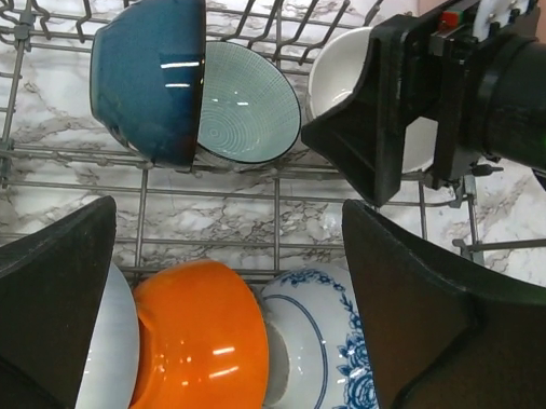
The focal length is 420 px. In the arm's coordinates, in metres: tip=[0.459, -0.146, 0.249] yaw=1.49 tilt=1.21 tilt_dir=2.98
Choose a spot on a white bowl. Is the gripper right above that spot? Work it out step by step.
White bowl: pixel (316, 344)
Going straight down, the gripper lands at: (186, 261)
Gap right in the image ~ 0.068 m
Gap up in the image ~ -0.056 m
Image right, in the arm's axes = (cos(yaw), sin(yaw)) = (cos(1.49), sin(1.49)) = (0.081, 0.997)
Image up, in the arm's axes = (-sin(yaw), cos(yaw)) = (-0.997, 0.081)
Move = gap right * image right + gap up * image up = 0.068 * (0.081, 0.997) + (-0.056) * (-0.997, 0.081) = (0.061, 0.063) m
Target = tip + move = (0.459, -0.146) + (0.061, 0.063) = (0.520, -0.083) m
Distance to move = sqrt(0.061**2 + 0.063**2) = 0.088 m
Lined up (within 0.02 m)? 0.088 >= 0.02, so no
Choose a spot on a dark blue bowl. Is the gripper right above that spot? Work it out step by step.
Dark blue bowl: pixel (149, 53)
Going straight down, the gripper lands at: (186, 261)
Gap right in the image ~ -0.036 m
Gap up in the image ~ 0.104 m
Image right, in the arm's axes = (cos(yaw), sin(yaw)) = (cos(1.49), sin(1.49)) = (0.081, 0.997)
Image up, in the arm's axes = (-sin(yaw), cos(yaw)) = (-0.997, 0.081)
Move = gap right * image right + gap up * image up = -0.036 * (0.081, 0.997) + 0.104 * (-0.997, 0.081) = (-0.107, -0.027) m
Target = tip + move = (0.459, -0.146) + (-0.107, -0.027) = (0.352, -0.173) m
Distance to move = sqrt((-0.107)**2 + (-0.027)**2) = 0.110 m
Lined up (within 0.02 m)? 0.110 >= 0.02, so no
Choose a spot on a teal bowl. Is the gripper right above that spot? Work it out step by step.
Teal bowl: pixel (249, 127)
Going straight down, the gripper lands at: (186, 261)
Gap right in the image ~ 0.046 m
Gap up in the image ~ 0.108 m
Image right, in the arm's axes = (cos(yaw), sin(yaw)) = (cos(1.49), sin(1.49)) = (0.081, 0.997)
Image up, in the arm's axes = (-sin(yaw), cos(yaw)) = (-0.997, 0.081)
Move = gap right * image right + gap up * image up = 0.046 * (0.081, 0.997) + 0.108 * (-0.997, 0.081) = (-0.104, 0.055) m
Target = tip + move = (0.459, -0.146) + (-0.104, 0.055) = (0.355, -0.091) m
Distance to move = sqrt((-0.104)**2 + 0.055**2) = 0.118 m
Lined up (within 0.02 m)? 0.118 >= 0.02, so no
